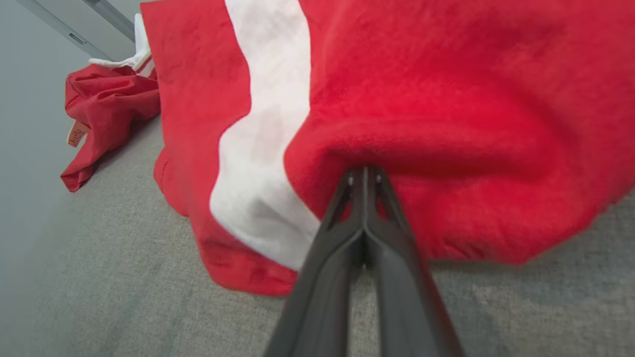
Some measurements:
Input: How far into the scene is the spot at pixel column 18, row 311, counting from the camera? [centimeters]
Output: The depth is 35.4 centimetres.
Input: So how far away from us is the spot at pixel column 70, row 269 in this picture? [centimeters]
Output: Depth: 31.5 centimetres.
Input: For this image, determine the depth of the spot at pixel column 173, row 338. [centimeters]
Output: Roughly 18.6 centimetres from the viewpoint.
